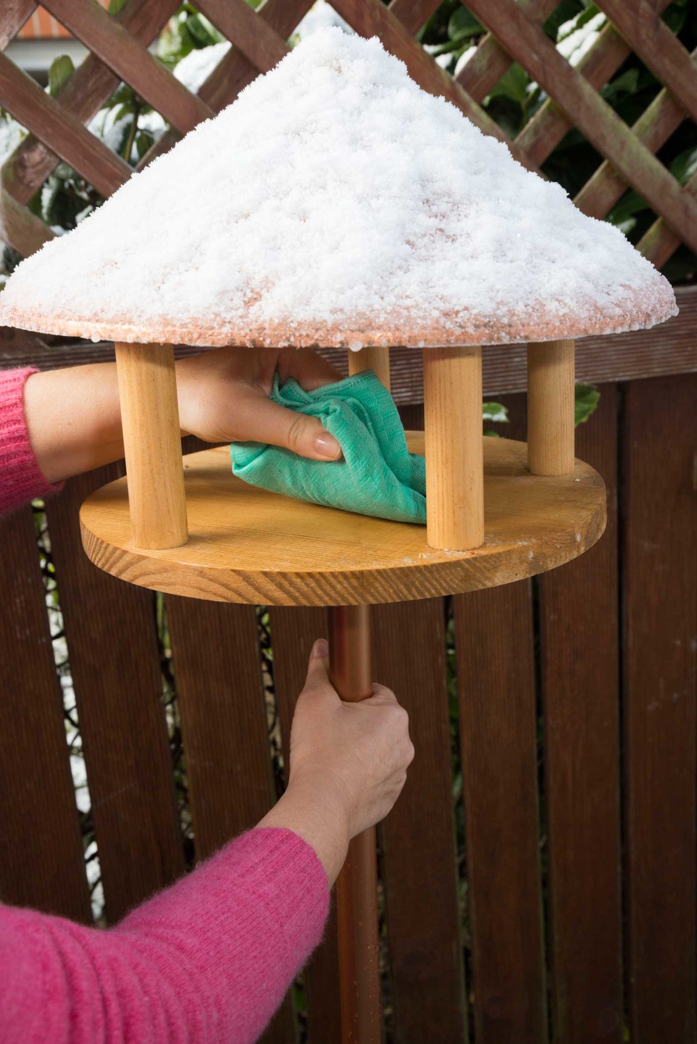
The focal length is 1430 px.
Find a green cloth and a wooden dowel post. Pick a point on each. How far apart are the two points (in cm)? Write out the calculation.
Green cloth: pixel (362, 447), depth ≈ 85.2 cm
Wooden dowel post: pixel (152, 446), depth ≈ 83.9 cm
Offset across the image ≈ 12.4 cm
Depth offset = 85.2 - 83.9 = 1.3 cm
Total distance = sqrt(offset across the image^2 + depth offset^2) = sqrt(12.4^2 + 1.3^2) = 12.5 cm
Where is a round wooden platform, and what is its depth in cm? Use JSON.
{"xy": [344, 541], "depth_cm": 85.4}
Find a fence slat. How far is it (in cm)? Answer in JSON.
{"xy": [117, 710], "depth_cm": 132.5}
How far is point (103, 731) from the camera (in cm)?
132.7
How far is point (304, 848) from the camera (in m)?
0.864
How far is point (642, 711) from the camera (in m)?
1.504
